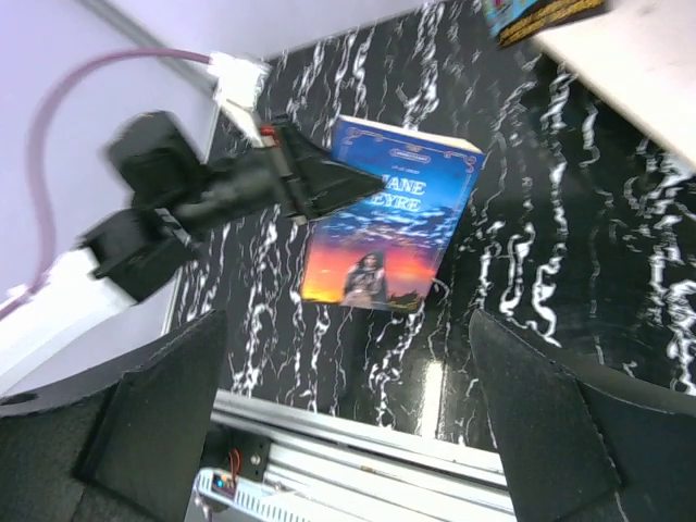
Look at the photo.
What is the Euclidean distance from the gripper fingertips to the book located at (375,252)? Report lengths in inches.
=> 12.9
